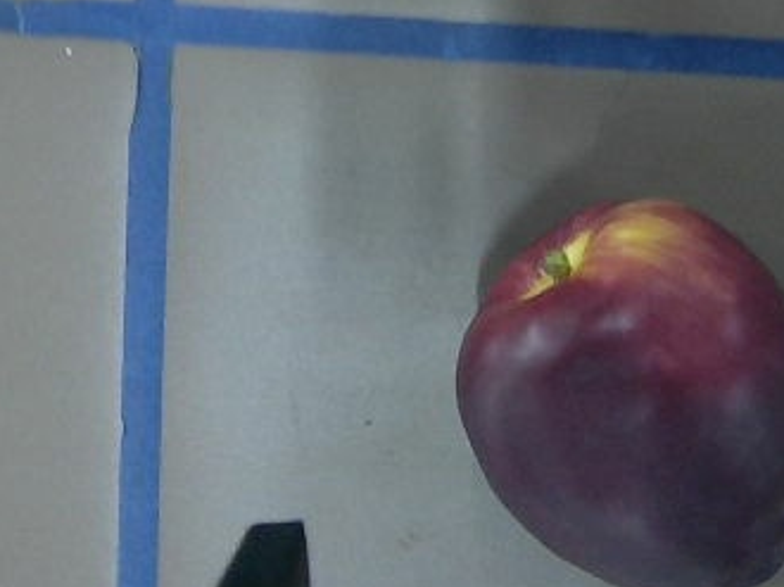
To line the hand up with the red apple seen at (645, 402), how far left or right, and how far up or down (cm)? Leave out the unit. Positive means left and up. -0.5, 0.0
What is the projected distance from the fingertips to the red apple seen at (645, 402) along the approach direction (cm)? Leave out the unit. 5.8
